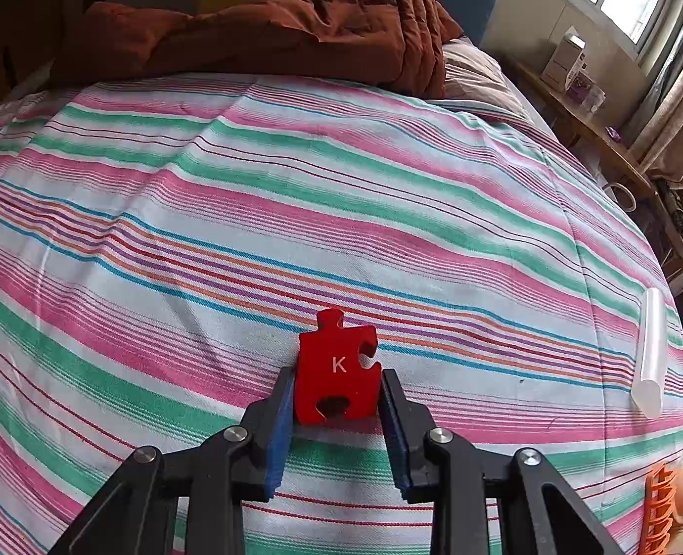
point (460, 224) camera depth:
7.6 in
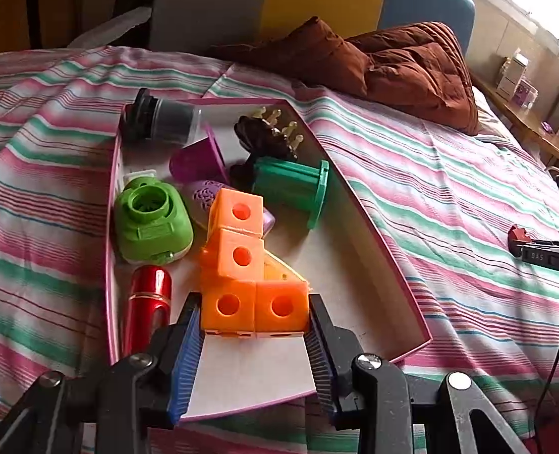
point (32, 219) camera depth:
8.2 in
